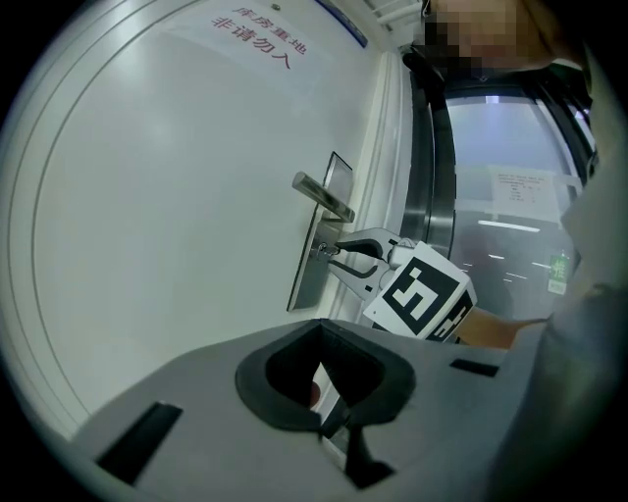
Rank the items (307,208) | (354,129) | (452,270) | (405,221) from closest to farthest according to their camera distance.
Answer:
(452,270), (307,208), (354,129), (405,221)

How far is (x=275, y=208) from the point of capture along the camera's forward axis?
0.222m

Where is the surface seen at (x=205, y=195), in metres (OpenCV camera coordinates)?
(-0.139, -0.069, 0.156)

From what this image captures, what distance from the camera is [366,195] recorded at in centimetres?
31.8

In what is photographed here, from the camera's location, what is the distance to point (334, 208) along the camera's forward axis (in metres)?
0.222

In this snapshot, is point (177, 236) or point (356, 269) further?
point (356, 269)

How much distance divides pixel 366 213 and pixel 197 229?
0.317 m

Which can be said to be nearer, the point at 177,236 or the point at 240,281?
the point at 177,236

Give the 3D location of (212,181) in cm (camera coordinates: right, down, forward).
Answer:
(-13.2, -8.7, 15.8)

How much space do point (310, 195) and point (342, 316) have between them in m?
0.270

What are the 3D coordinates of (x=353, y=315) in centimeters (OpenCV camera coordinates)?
(9.3, 15.9, 33.6)

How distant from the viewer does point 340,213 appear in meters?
0.234

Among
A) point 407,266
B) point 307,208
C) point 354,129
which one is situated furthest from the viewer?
point 354,129

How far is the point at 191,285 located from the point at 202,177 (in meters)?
0.141

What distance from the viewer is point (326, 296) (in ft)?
1.012

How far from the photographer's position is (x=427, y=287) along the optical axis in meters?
0.101

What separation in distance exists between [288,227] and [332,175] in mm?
142

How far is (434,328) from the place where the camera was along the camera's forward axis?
8.5 cm

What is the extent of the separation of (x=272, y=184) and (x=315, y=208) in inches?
3.63

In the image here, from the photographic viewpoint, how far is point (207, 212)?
162 millimetres

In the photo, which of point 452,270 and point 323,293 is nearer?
point 452,270

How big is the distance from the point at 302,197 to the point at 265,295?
18.0 centimetres

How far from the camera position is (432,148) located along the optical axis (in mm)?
504
